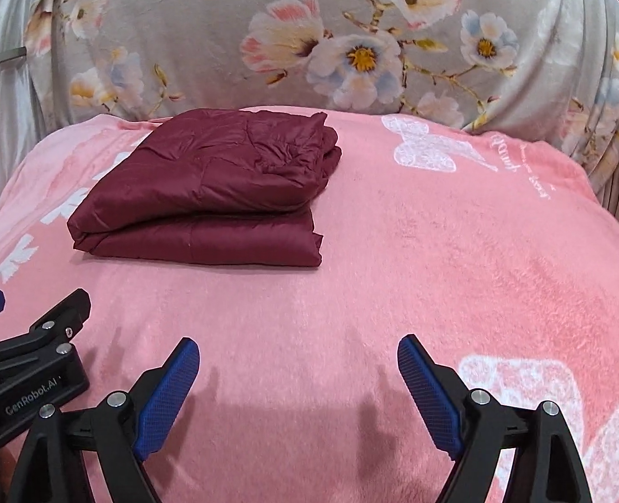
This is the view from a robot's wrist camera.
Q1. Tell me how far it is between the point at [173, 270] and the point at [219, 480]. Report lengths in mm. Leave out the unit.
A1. 165

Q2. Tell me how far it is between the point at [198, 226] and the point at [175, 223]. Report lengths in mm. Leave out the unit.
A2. 23

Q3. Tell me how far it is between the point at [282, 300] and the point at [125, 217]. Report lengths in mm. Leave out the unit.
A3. 152

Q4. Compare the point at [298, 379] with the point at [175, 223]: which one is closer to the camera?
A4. point at [298, 379]

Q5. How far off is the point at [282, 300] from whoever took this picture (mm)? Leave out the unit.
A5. 187

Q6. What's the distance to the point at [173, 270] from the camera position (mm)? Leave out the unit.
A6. 210

